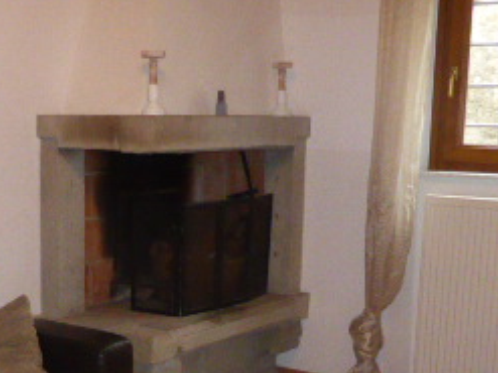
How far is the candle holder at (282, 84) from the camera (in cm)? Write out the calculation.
Opposite edges: (282, 59), (282, 115)
Real size ≈ 27.7 cm
Apparent size = 115 − 59 = 56 px
Focal length ≈ 930 px
Distance from the camera = focal length × real size ÷ apparent size = 930 × 27.7 ÷ 56 = 460.0 cm
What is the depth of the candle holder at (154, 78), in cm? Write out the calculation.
Opposite edges: (153, 50), (153, 115)
Real size ≈ 27.3 cm
Apparent size = 115 − 50 = 65 px
Distance from the camera = focal length × real size ÷ apparent size = 930 × 27.3 ÷ 65 = 390.6 cm
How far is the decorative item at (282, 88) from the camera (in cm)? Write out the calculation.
Opposite edges: (282, 60), (282, 115)
Real size ≈ 27.3 cm
Apparent size = 115 − 60 = 55 px
Distance from the camera = focal length × real size ÷ apparent size = 930 × 27.3 ÷ 55 = 461.6 cm
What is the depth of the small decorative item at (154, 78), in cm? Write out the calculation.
Opposite edges: (153, 50), (153, 115)
Real size ≈ 27.1 cm
Apparent size = 115 − 50 = 65 px
Distance from the camera = focal length × real size ÷ apparent size = 930 × 27.1 ÷ 65 = 387.7 cm
